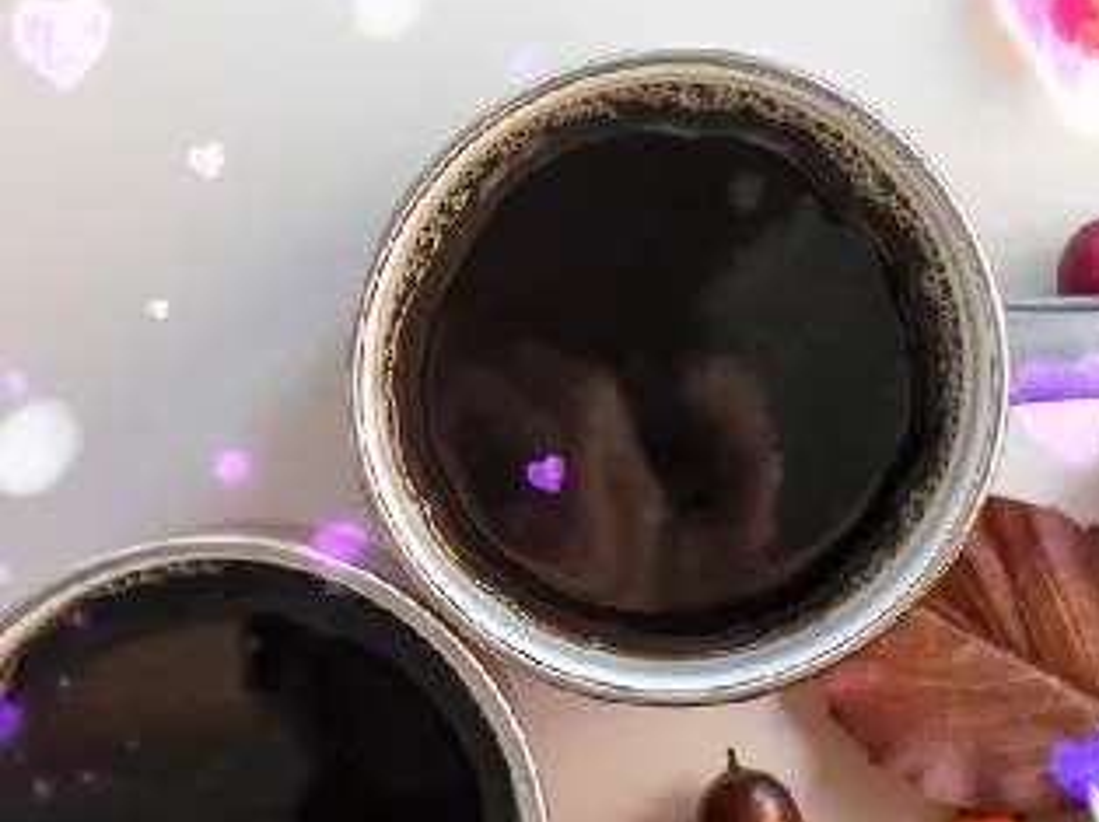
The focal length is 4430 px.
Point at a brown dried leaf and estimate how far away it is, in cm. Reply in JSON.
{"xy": [1027, 669], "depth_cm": 67.0}
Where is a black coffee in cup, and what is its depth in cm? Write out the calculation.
Location: (673, 362)
Edge pixels: (421, 494), (904, 243)
Span in pixels = √((904 − 421)² + (494 − 243)²) = 544 px
Real span ≈ 7.8 cm
Distance = focal length × real span ÷ span in pixels = 4430 × 7.8 ÷ 544 = 63.5 cm
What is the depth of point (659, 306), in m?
0.637
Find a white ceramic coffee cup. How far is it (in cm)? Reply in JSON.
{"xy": [936, 271], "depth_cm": 62.6}
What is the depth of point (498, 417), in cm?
63.6
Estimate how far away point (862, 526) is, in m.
0.638
